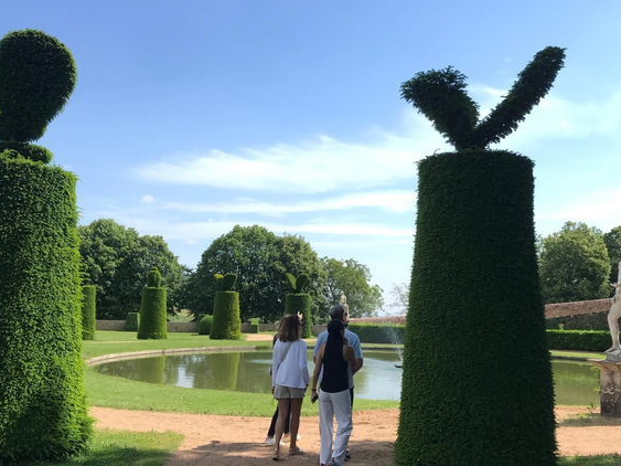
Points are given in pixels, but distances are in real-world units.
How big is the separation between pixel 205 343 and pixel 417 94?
77.9ft

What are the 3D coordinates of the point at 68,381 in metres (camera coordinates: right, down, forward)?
(-2.79, 1.72, 6.13)

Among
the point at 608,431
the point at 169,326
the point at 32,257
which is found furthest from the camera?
the point at 169,326

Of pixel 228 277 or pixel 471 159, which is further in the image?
pixel 228 277

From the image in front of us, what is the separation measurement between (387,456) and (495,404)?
2328 mm

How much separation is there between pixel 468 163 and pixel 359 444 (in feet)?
13.8

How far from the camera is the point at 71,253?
6.47 meters

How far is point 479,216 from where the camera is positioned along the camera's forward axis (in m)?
5.03

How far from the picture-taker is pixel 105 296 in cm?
4623

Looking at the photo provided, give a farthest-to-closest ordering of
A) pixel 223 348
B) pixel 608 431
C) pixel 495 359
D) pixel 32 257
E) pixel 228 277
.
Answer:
1. pixel 228 277
2. pixel 223 348
3. pixel 608 431
4. pixel 32 257
5. pixel 495 359

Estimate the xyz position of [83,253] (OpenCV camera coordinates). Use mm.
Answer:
(-19389, 1757, 45357)

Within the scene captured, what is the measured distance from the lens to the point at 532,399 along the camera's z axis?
4753 mm

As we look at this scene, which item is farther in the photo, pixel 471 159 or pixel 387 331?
pixel 387 331

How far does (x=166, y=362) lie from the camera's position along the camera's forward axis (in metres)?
20.0

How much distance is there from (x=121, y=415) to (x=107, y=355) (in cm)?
1151

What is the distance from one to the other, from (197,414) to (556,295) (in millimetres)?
41332

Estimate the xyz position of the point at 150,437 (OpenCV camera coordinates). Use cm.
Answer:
(-223, 285, 737)

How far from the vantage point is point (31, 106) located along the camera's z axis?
261 inches

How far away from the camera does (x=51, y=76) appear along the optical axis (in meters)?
6.69

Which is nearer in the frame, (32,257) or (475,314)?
(475,314)

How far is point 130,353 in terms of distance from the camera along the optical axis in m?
21.1

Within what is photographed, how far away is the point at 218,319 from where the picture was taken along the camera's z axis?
105 feet

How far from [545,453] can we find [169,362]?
679 inches
